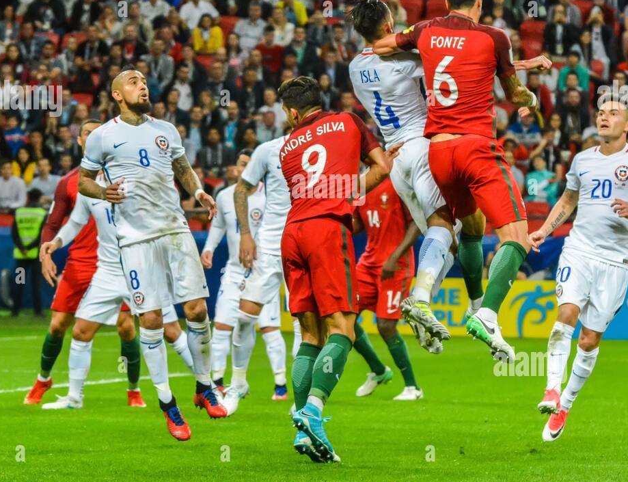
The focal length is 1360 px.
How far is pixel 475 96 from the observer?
9.28 m

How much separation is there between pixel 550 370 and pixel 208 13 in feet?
56.7

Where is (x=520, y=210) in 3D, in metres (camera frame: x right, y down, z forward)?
(1.40, -0.21, 9.26)

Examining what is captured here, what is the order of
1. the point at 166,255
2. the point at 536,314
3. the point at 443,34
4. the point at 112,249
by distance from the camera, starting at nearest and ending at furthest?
the point at 443,34 < the point at 166,255 < the point at 112,249 < the point at 536,314

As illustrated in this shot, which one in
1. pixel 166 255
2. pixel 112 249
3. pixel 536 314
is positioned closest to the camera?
pixel 166 255

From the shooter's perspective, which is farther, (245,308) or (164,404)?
(245,308)

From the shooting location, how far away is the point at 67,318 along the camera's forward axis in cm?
1320

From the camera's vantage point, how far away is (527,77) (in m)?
23.9

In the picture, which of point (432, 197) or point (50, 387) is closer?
point (432, 197)

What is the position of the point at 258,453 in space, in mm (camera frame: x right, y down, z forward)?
(-405, 1555, 10015)

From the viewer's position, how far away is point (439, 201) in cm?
992

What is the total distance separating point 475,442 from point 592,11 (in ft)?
52.1

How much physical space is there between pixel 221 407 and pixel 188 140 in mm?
12405

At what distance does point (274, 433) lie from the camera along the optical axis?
1123cm

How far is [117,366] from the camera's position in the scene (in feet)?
56.3

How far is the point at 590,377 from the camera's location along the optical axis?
52.0 ft

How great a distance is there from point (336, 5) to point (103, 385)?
13.3 metres

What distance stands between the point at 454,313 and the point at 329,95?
4.86 m

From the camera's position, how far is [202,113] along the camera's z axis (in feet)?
79.2

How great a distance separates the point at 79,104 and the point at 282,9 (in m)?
4.32

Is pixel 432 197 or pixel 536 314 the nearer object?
pixel 432 197

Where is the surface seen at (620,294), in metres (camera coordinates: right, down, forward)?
(2.51, 0.44, 11.13)

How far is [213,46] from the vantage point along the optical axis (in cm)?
2620
